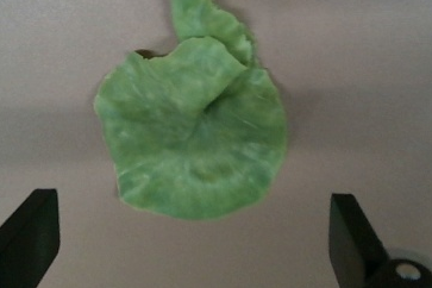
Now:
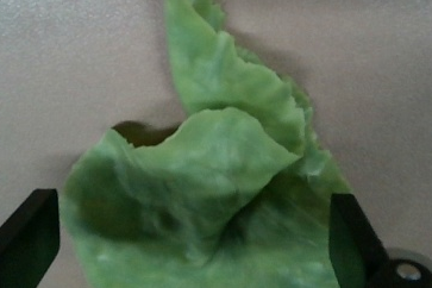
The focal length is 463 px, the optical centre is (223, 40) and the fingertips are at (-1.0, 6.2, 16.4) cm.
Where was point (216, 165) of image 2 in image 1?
[198, 71]
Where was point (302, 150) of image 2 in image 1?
[249, 67]
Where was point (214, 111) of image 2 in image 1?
[198, 38]
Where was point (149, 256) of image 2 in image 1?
[152, 134]
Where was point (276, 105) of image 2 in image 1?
[234, 38]
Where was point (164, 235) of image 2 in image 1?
[163, 119]
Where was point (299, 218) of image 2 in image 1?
[246, 110]
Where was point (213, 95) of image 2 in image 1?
[197, 31]
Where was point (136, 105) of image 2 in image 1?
[147, 39]
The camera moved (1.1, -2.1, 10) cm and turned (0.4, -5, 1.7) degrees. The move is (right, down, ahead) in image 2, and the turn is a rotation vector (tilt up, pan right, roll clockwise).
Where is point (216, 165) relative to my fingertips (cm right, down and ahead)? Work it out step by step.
In image 1: (198, 71)
Lens distortion: small
Corrected for the turn = (198, 71) rotated by (-0.4, 5, -1.7) degrees = (239, 74)
Shift in y = 74 - 165 = -91 px
Pixels from centre = 74 - 40 = 34 px
Depth = (focal length * move down - pixels from centre * move ahead) / shift = (463 * (-2.1) - 34 * 10) / (-91) = (-972.3 - 340) / (-91) = -1312.3 / (-91) = 14.4 cm
Right of the camera = (x - centre x) * depth / focal length = (216 - 223) * 14.4 / 463 = -0.2 cm
Down from the camera = (y - centre y) * depth / focal length = (165 - 40) * 14.4 / 463 = 3.9 cm
Offset = (right, down, depth) - fingertips = (-0.2, 3.9, 14.4) - (-1.0, 6.2, 16.4) = (0.8, -2.3, -2.0) cm
Would the fingertips close on that exact spot? no
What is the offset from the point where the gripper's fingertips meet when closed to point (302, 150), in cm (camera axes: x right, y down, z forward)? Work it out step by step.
In image 1: (249, 67)
Lens distortion: small
Corrected for the turn = (249, 67) rotated by (-0.4, 5, -1.7) degrees = (291, 69)
Shift in y = 69 - 150 = -81 px
Pixels from centre = 69 - 40 = 29 px
Depth = (focal length * move down - pixels from centre * move ahead) / shift = (463 * (-2.1) - 29 * 10) / (-81) = (-972.3 - 290) / (-81) = -1262.3 / (-81) = 15.6 cm
Right of the camera = (x - centre x) * depth / focal length = (302 - 223) * 15.6 / 463 = 2.7 cm
Down from the camera = (y - centre y) * depth / focal length = (150 - 40) * 15.6 / 463 = 3.7 cm
Offset = (right, down, depth) - fingertips = (2.7, 3.7, 15.6) - (-1.0, 6.2, 16.4) = (3.7, -2.5, -0.8) cm
Would the fingertips close on that exact spot? no
